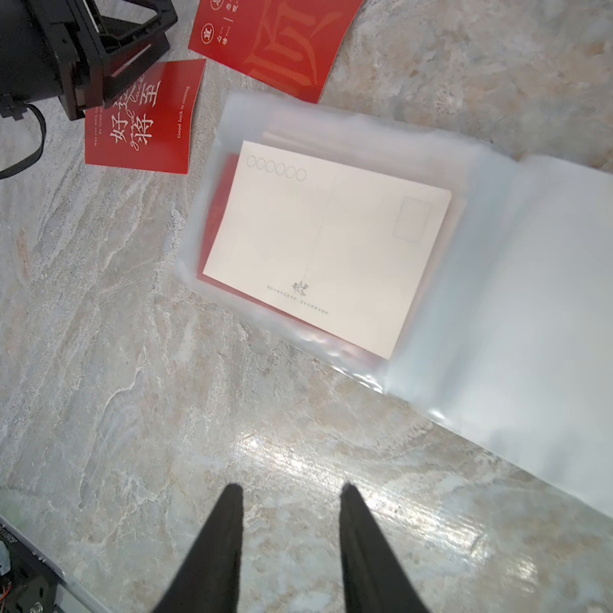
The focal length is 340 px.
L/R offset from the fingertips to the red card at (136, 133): 0.156 metres to the left.
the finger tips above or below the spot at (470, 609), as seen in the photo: Above.
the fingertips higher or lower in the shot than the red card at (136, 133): Lower.
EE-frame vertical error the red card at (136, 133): 0.080 metres up.
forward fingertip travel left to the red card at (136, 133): 0.299 metres.
